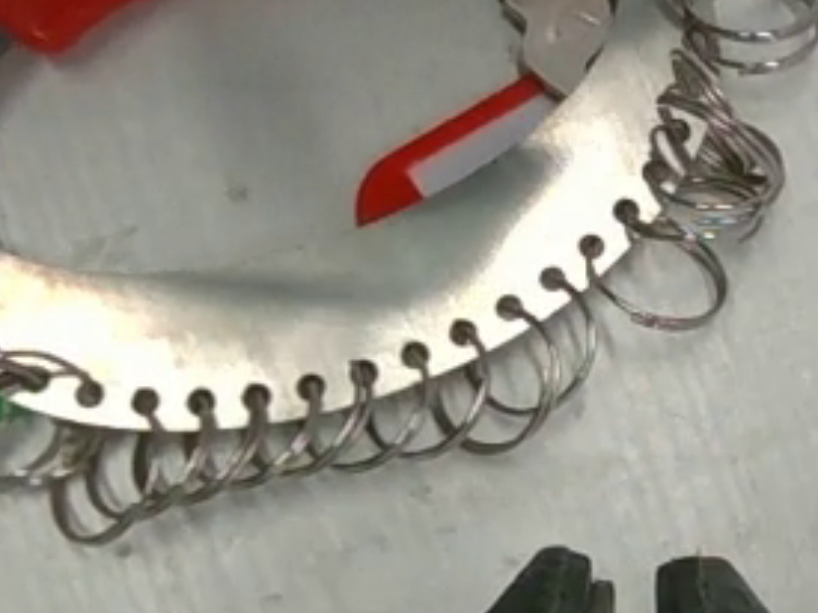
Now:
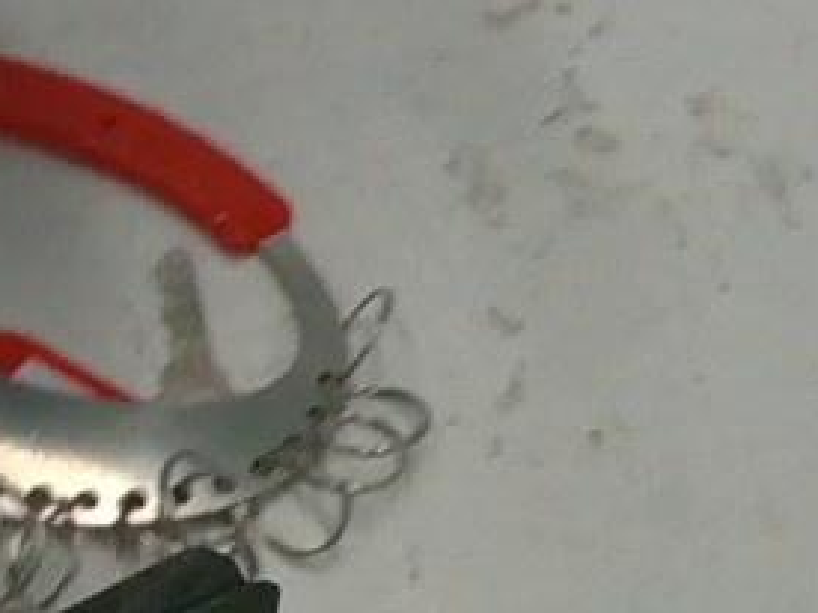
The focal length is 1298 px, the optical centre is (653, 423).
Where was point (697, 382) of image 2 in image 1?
out of view
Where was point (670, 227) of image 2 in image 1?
out of view
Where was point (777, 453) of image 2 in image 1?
out of view
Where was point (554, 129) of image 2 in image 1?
out of view
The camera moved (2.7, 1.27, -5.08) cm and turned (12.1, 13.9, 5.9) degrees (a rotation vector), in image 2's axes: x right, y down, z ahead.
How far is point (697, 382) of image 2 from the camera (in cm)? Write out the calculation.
In image 1: out of view, so can't triangulate
Depth ≈ 29.5 cm
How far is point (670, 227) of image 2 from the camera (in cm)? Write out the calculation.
In image 1: out of view, so can't triangulate
Depth ≈ 30.8 cm
